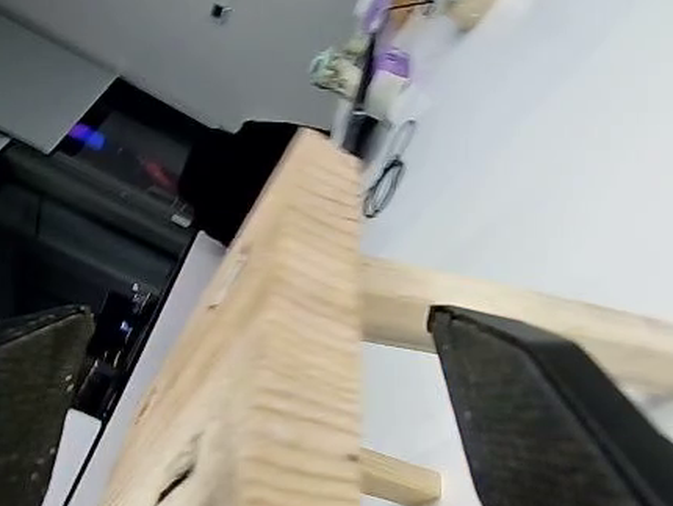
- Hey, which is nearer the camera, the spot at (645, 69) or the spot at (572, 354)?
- The spot at (572, 354) is closer to the camera.
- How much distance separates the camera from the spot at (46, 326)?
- Looks like 7.8 cm.
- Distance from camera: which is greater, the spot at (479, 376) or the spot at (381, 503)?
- The spot at (381, 503), it's more distant.
